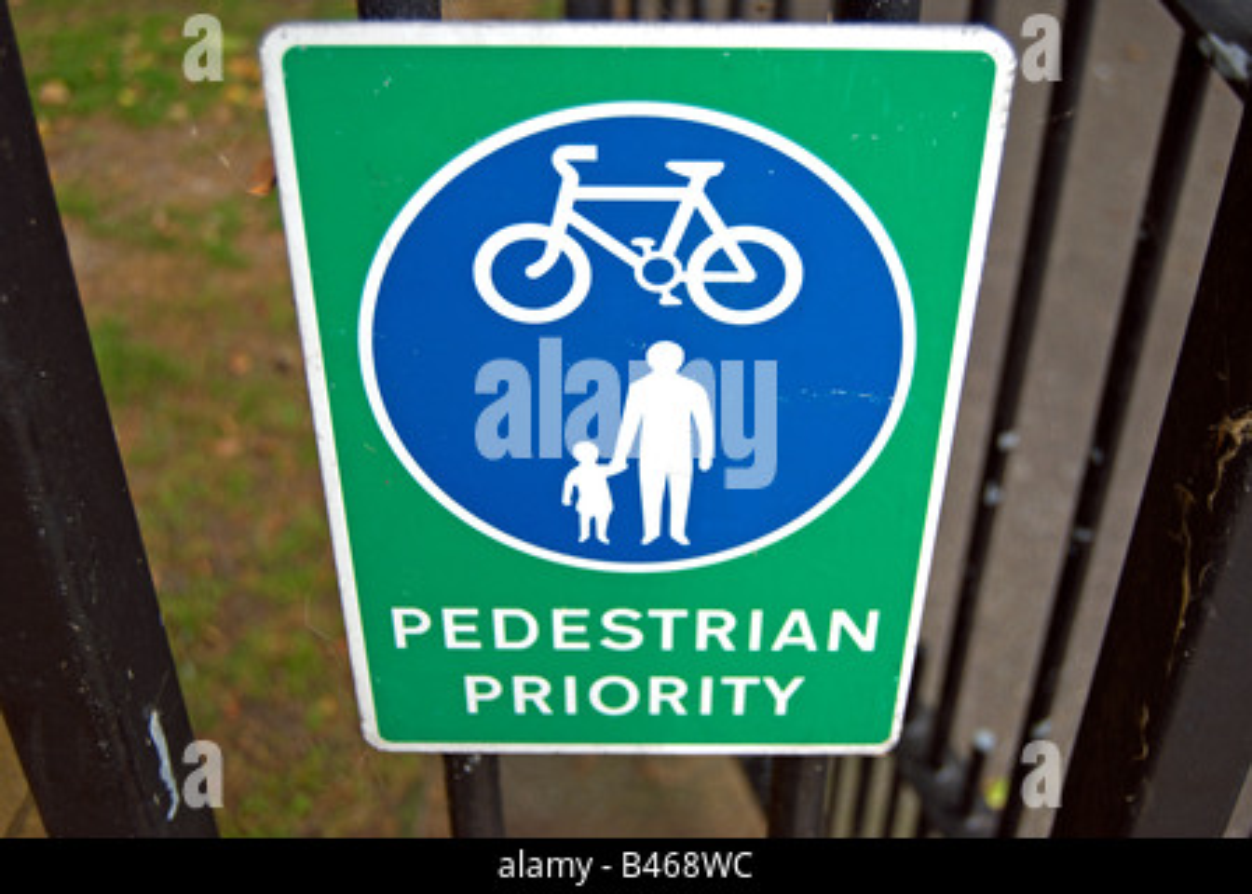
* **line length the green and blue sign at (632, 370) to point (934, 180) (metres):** 0.146
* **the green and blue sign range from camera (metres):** 0.869
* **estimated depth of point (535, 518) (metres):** 0.921
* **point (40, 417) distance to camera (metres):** 0.888
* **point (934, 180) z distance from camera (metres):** 0.837
